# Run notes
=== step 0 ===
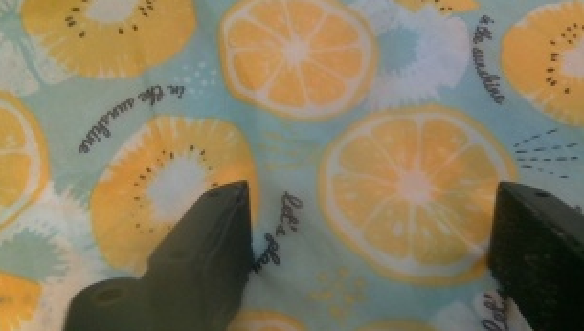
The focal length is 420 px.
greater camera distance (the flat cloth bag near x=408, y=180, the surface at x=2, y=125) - The surface at x=2, y=125.
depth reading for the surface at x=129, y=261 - 4.5 in.
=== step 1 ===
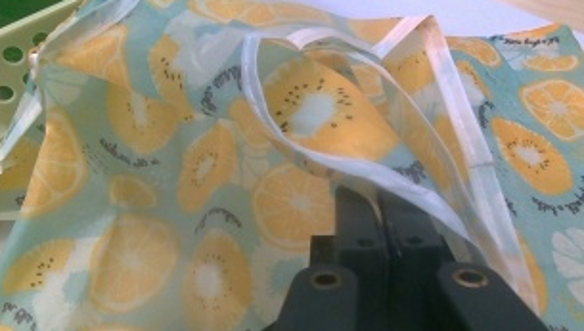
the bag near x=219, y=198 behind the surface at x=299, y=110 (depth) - 1.9 in.
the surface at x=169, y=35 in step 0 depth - 6.5 in.
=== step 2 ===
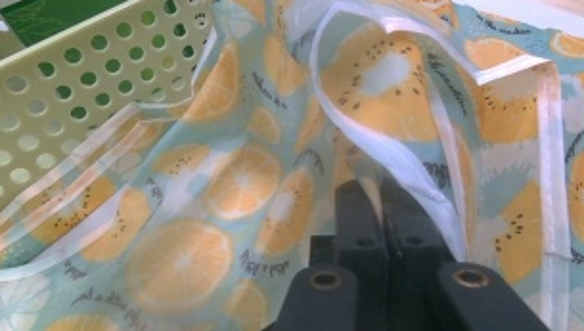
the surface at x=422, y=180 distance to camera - 3.8 in.
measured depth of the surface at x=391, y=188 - 3.8 in.
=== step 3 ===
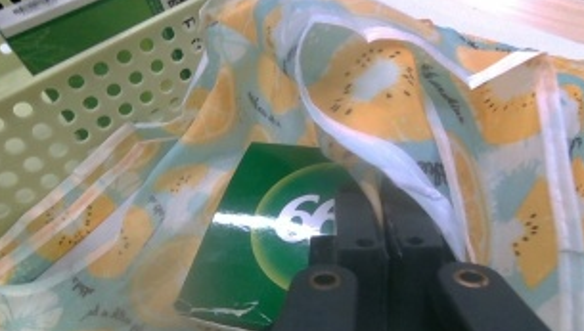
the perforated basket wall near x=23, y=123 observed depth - 9.5 in.
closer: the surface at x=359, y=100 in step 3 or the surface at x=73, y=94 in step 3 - The surface at x=359, y=100 in step 3.
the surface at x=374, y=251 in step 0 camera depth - 4.0 in.
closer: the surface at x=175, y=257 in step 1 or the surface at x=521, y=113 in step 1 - The surface at x=175, y=257 in step 1.
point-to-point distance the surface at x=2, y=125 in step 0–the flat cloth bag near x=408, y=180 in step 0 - 5.2 in.
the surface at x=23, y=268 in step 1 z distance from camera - 7.6 in.
